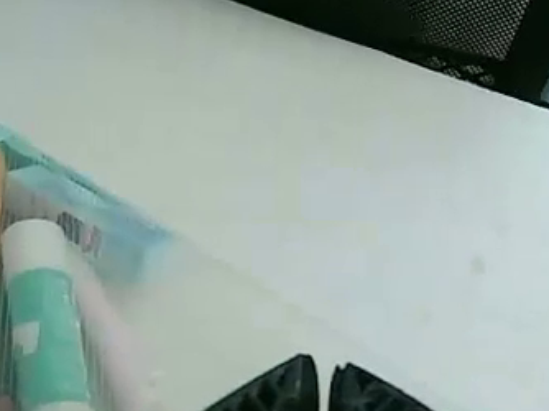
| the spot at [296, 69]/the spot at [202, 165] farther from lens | The spot at [296, 69] |
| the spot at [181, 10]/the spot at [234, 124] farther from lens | The spot at [181, 10] |
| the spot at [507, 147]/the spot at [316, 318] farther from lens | The spot at [507, 147] |
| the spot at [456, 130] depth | 38.4 centimeters |
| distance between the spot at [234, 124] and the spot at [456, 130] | 11.6 centimeters |
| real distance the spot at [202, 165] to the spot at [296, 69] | 9.5 centimeters |
